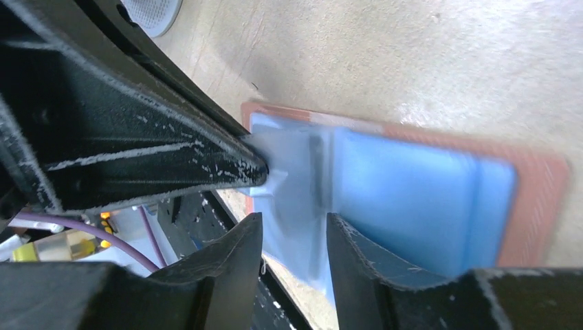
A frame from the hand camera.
Report the depth value at the spot at pixel (x=440, y=28).
Answer: Around 10.1 centimeters
What's the camera depth reading for the pale blue-silver credit card @ (x=295, y=172)?
Answer: Around 15.5 centimeters
From the camera's point of view, which is nearer: the spot at pixel (x=213, y=94) or the spot at pixel (x=559, y=18)?
Answer: The spot at pixel (x=559, y=18)
Range to the spot at pixel (x=285, y=239)?
Answer: Around 18.1 centimeters
Estimate how far from the lens the spot at pixel (x=289, y=176) is.
Answer: Around 15.8 centimeters
Tell me the distance from the viewpoint to the spot at pixel (x=492, y=225).
Answer: Around 9.8 centimeters
